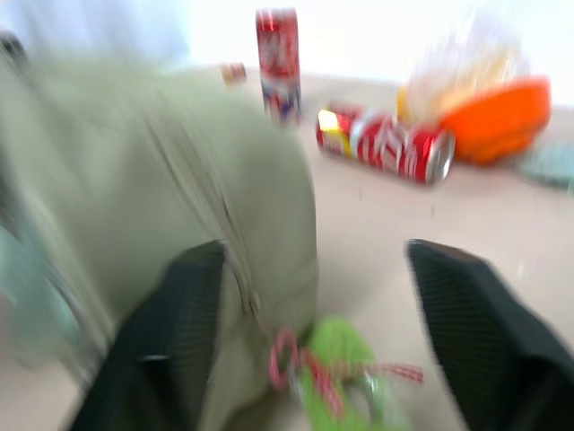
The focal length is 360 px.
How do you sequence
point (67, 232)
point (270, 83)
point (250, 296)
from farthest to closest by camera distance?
1. point (270, 83)
2. point (250, 296)
3. point (67, 232)

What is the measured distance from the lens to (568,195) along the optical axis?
326 millimetres

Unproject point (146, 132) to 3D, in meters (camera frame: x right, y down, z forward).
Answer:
(-0.041, -0.025, 0.107)

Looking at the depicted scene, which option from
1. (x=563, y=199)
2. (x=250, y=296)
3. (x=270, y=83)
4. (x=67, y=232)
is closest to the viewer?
(x=67, y=232)

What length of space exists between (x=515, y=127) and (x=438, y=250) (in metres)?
0.31

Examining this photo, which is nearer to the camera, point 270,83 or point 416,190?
point 416,190

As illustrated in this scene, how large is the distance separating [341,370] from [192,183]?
4.63 inches

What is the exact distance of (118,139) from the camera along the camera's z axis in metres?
0.10

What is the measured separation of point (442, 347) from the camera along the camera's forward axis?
0.271 ft

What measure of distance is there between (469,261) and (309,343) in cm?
11.8

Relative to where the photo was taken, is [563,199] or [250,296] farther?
[563,199]

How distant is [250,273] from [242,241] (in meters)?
0.01

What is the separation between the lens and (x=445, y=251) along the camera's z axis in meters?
0.09

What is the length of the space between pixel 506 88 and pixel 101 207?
36.1cm

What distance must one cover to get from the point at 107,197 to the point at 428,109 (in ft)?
1.11

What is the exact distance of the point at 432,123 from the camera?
359 mm

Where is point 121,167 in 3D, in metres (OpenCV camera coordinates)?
(-0.046, -0.014, 0.102)

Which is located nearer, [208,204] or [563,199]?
[208,204]

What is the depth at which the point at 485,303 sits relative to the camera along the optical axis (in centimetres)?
6.8

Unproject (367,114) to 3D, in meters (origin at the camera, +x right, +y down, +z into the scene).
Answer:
(0.090, -0.107, 0.375)

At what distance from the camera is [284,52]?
0.46m

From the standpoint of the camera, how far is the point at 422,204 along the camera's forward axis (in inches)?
13.06

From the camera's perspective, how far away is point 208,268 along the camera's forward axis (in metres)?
0.08
